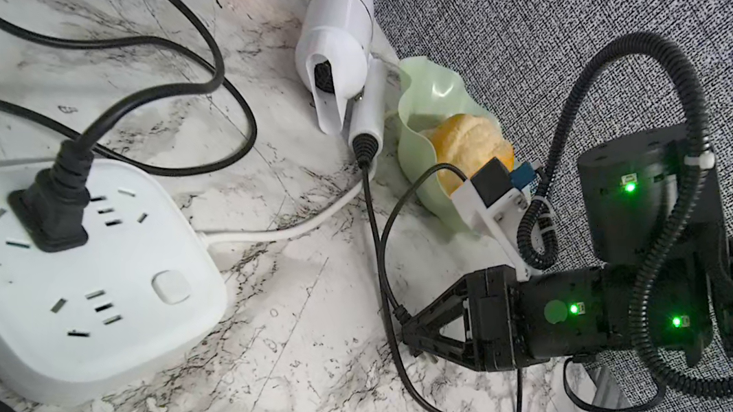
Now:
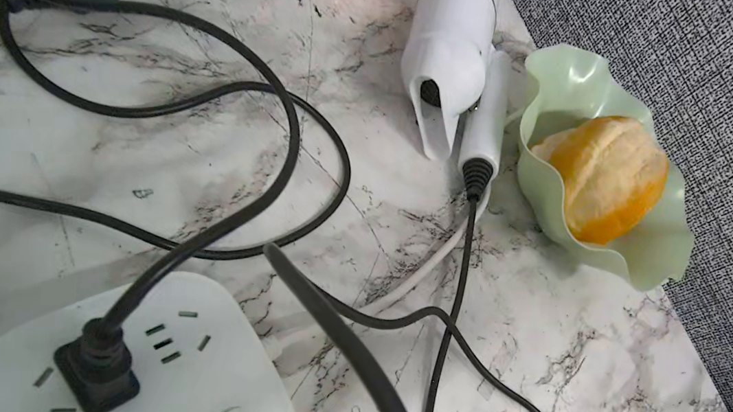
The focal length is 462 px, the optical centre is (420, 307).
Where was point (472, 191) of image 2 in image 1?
[363, 159]
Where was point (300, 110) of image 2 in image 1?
[210, 72]
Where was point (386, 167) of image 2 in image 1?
[287, 132]
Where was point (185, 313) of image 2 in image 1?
[124, 192]
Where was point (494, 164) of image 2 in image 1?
[379, 141]
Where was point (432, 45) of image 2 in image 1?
[323, 35]
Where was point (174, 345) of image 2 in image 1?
[116, 214]
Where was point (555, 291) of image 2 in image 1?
[435, 251]
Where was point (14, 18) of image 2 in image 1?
out of view
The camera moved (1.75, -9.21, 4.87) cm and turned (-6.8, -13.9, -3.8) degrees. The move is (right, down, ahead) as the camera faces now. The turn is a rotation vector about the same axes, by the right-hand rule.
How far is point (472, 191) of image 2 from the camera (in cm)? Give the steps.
In image 1: (363, 159)
Lens distortion: small, but non-square pixels can throw off triangulation
Depth ≈ 34.8 cm
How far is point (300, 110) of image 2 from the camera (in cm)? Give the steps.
In image 1: (210, 72)
Lens distortion: small, but non-square pixels can throw off triangulation
Depth ≈ 30.0 cm
